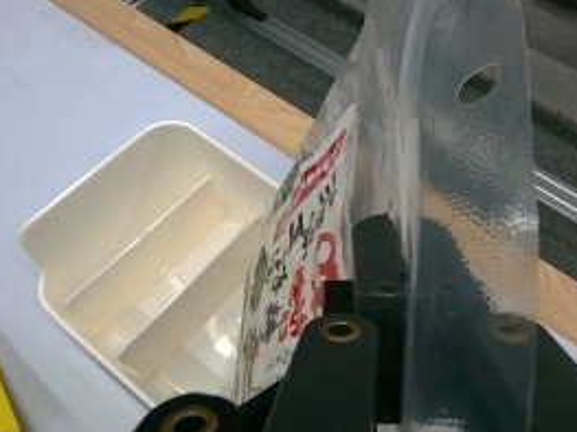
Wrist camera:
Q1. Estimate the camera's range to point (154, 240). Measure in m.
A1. 0.338 m

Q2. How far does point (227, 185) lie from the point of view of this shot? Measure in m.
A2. 0.350 m

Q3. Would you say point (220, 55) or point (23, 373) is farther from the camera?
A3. point (220, 55)

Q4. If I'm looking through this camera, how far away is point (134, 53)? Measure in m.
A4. 0.531 m

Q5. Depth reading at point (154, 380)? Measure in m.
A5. 0.330 m

